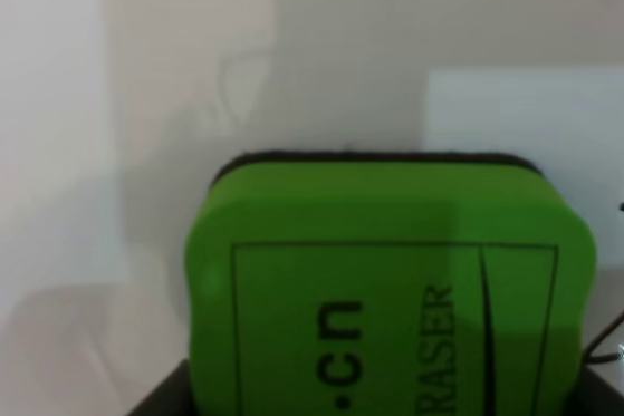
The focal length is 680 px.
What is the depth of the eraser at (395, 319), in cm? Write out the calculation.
True size ≈ 5.4 cm
Edges: (191, 319), (583, 319)
Size in pixels = 583 - 191 = 392 px
Depth = focal length * true size / size in pixels = 680 * 5.4 / 392 = 9.4 cm
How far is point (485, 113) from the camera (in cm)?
11.1
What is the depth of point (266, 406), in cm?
9.7
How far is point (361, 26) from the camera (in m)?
0.104
